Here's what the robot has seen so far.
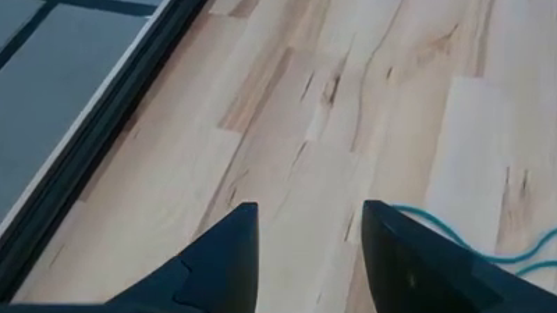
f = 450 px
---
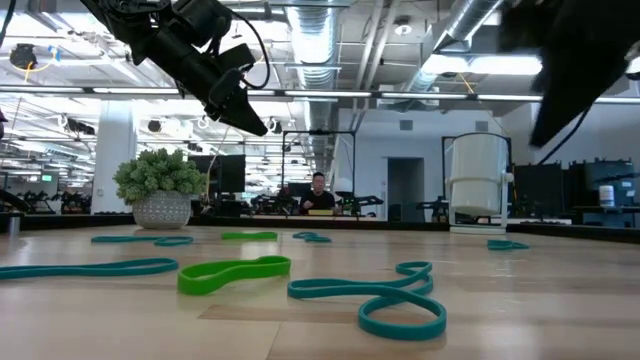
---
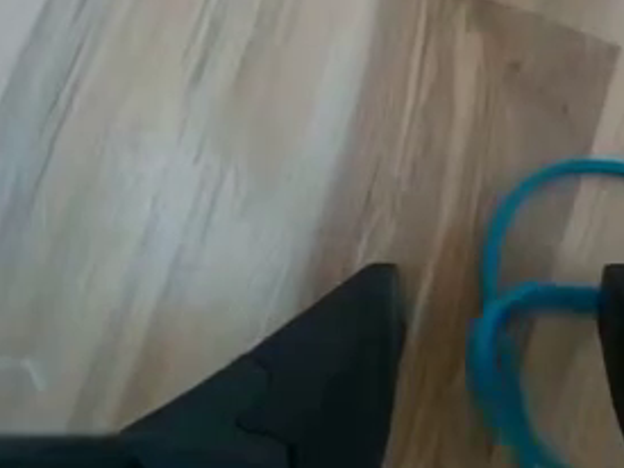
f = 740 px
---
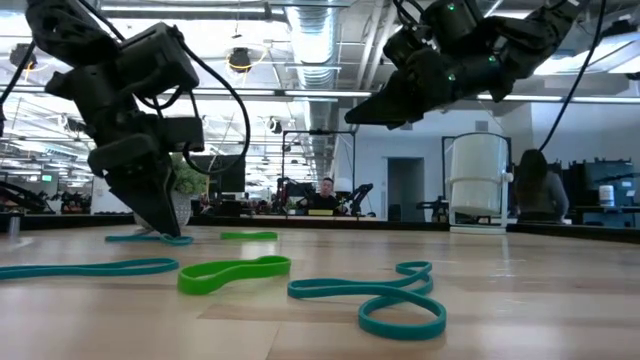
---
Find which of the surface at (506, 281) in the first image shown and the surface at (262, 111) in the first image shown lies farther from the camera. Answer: The surface at (262, 111) in the first image shown, by depth.
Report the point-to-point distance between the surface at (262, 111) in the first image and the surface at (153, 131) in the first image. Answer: roughly 84 mm
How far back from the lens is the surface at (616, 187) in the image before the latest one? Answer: Estimated at 95 mm.
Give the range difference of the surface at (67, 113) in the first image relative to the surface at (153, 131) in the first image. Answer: Roughly 1167 mm.
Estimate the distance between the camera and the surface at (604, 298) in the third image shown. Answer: About 95 mm.
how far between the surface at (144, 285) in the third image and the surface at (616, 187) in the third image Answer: It comes to 64 mm.
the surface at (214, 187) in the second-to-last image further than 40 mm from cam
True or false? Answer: true
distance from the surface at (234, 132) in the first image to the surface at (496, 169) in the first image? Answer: 178 mm or so.
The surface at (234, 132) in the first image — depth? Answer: Approximately 331 mm.
